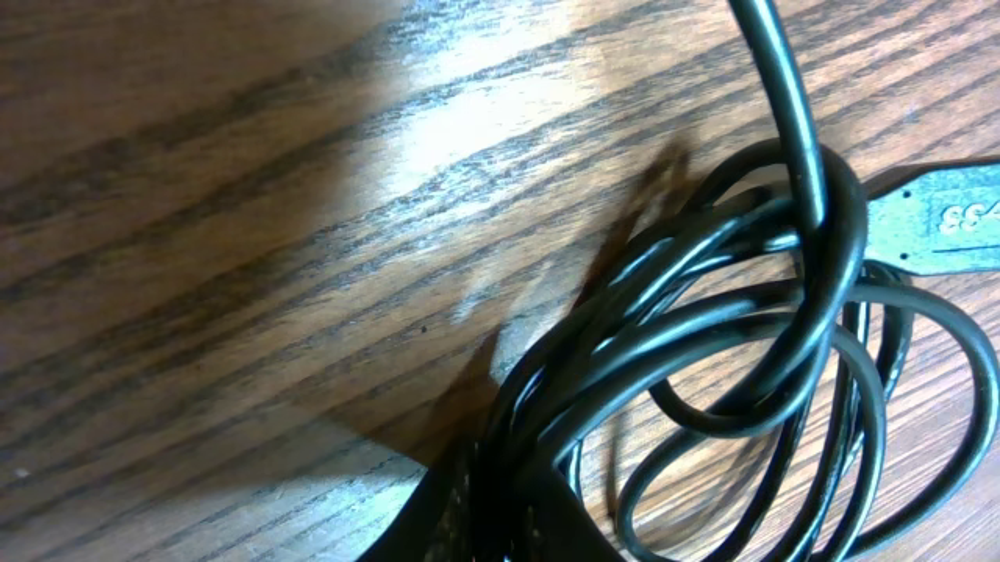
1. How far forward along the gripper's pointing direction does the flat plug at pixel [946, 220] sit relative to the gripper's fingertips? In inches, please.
1.2
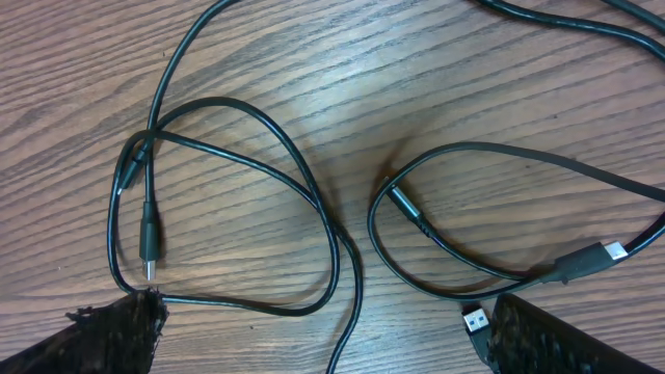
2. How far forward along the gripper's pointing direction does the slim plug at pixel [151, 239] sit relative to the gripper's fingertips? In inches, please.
4.1
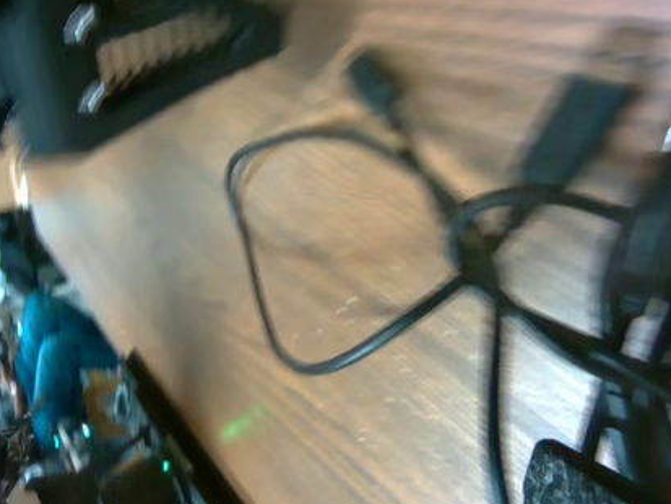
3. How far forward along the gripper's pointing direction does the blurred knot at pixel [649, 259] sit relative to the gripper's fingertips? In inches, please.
1.9
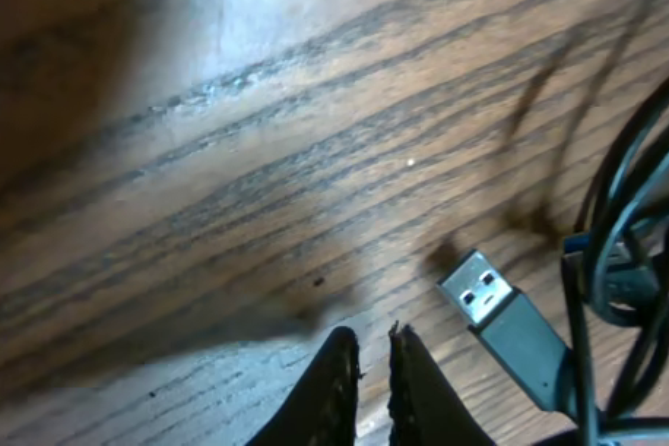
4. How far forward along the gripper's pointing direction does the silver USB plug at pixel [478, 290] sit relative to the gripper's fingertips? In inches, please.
0.7
